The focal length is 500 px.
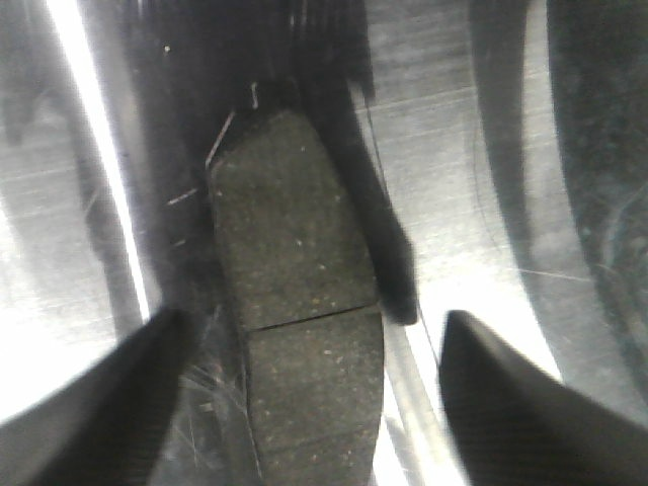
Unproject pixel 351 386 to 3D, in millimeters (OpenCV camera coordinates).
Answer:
(11, 44, 132)

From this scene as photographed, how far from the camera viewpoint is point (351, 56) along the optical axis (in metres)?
0.129

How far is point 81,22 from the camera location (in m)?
0.119

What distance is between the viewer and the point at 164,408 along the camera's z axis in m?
0.100

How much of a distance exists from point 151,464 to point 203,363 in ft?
0.152

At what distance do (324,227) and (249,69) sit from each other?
0.145ft

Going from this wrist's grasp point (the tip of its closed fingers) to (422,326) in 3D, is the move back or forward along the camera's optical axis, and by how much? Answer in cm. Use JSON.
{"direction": "forward", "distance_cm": 2.8}

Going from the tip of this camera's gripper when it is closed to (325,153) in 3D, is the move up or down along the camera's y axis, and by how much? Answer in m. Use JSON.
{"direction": "up", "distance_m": 0.047}

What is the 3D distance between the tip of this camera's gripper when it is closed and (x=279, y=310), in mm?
12

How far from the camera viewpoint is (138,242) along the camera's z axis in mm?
132

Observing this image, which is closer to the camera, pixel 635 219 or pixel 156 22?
pixel 156 22

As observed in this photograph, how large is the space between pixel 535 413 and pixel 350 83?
89 mm

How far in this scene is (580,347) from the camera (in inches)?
6.27

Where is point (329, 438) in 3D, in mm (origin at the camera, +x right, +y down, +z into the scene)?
(5, 59, 135)

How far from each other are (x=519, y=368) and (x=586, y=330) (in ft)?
0.277

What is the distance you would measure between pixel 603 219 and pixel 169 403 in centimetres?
13.4

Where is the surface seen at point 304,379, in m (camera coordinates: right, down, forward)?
(-0.002, 0.041, 0.129)

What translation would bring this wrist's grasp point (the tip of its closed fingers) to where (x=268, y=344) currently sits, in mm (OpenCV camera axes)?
(-11, 1, 6)

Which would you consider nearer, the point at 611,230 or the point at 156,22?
the point at 156,22

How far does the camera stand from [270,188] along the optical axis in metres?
0.121

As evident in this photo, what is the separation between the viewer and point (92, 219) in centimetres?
13.0

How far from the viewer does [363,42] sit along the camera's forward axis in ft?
0.427

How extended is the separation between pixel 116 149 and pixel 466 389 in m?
0.098

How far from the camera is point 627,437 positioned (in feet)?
0.229
